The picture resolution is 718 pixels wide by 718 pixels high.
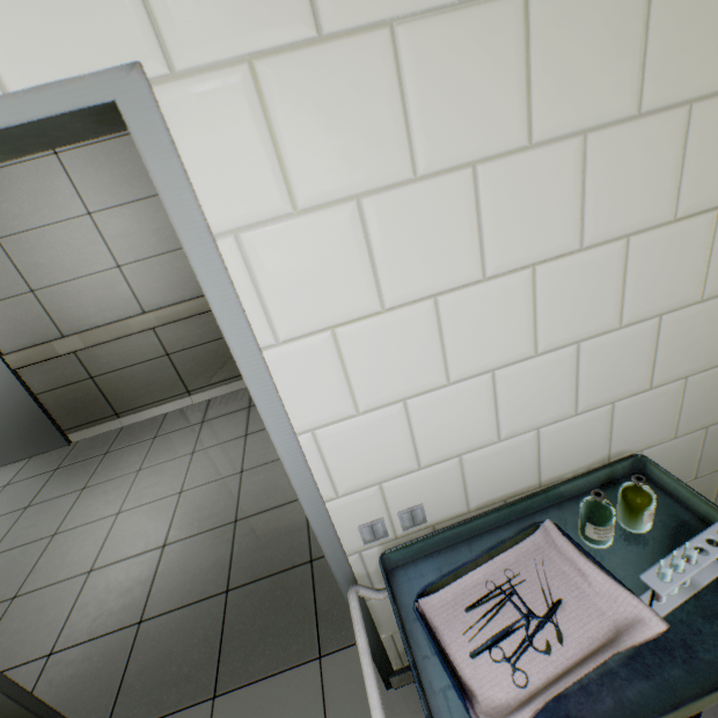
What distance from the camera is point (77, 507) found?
3128 millimetres

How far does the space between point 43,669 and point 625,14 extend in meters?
3.43

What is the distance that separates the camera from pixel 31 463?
3.98m

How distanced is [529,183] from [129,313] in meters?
4.00

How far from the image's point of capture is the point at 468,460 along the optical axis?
3.61 ft

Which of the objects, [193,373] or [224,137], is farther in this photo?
[193,373]

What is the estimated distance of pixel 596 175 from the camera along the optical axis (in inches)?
32.2

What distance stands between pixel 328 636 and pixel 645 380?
176 centimetres

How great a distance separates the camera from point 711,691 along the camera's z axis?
2.27 feet

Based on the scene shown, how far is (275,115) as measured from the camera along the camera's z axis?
659 millimetres

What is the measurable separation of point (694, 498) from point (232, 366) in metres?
3.98

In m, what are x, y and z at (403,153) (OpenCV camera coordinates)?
(0.09, -0.40, 0.72)

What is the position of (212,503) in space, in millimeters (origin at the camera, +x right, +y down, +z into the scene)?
(-1097, 1079, 2774)

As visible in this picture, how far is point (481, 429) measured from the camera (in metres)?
1.06

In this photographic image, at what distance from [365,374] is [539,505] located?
0.76 meters

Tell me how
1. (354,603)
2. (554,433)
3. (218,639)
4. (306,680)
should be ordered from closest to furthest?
(354,603)
(554,433)
(306,680)
(218,639)

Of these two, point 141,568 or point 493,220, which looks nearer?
point 493,220

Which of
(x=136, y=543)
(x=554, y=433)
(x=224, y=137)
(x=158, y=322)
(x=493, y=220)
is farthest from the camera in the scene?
(x=158, y=322)

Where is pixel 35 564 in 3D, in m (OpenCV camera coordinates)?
(-2.33, 1.48, 2.67)

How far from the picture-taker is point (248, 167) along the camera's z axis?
683 mm

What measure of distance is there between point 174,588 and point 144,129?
2488mm

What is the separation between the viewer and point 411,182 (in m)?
0.75

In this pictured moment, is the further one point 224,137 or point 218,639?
point 218,639
